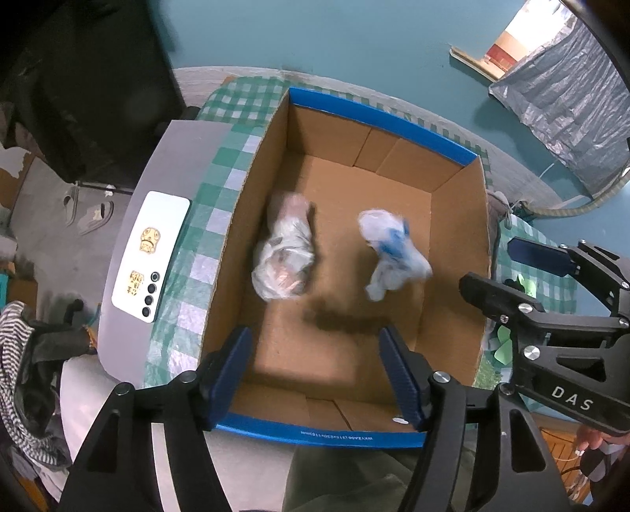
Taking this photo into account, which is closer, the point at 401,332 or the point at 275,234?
the point at 275,234

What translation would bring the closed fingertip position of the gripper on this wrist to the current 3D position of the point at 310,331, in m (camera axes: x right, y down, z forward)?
(-0.004, 0.039, 0.135)

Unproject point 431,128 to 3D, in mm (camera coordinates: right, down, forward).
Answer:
(464, -540, 758)

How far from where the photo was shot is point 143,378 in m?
0.224

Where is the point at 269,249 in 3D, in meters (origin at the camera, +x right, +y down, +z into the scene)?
(-0.044, -0.016, 0.237)

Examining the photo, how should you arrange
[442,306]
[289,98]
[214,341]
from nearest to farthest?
1. [214,341]
2. [289,98]
3. [442,306]

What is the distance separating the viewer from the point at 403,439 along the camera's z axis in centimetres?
15.6

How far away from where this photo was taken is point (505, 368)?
0.957 feet

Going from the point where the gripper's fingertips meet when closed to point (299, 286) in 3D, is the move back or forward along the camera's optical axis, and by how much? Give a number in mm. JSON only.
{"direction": "forward", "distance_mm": 103}

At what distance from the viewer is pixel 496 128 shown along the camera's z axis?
0.653m

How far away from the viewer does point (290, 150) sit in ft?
0.983

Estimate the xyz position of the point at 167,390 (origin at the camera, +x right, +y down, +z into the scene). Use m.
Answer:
(-0.050, 0.043, 0.063)

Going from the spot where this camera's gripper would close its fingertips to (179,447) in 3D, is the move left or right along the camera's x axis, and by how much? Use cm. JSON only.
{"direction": "left", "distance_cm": 3.5}

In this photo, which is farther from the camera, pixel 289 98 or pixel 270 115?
pixel 270 115

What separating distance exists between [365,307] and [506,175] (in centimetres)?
121.3

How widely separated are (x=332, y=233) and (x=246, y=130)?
0.198 m

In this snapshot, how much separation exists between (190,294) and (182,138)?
23.1cm

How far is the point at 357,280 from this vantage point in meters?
0.282

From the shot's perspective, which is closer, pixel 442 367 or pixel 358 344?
pixel 442 367

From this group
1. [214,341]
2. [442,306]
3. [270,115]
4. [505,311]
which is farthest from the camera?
[270,115]

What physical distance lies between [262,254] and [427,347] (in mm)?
215

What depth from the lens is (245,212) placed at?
0.192 metres

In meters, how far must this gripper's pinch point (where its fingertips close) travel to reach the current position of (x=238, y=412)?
0.111

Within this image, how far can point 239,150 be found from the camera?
0.295m

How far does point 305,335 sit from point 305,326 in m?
0.010

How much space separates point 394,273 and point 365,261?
0.058 metres

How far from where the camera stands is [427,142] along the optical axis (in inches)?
8.70
